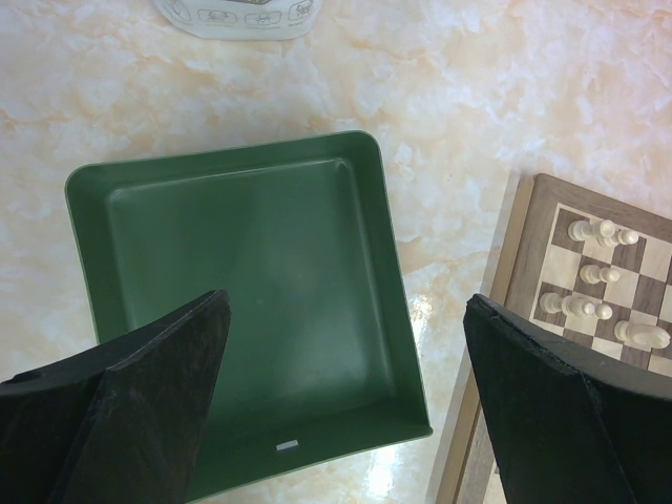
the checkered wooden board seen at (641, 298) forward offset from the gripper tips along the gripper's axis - 11.1 cm
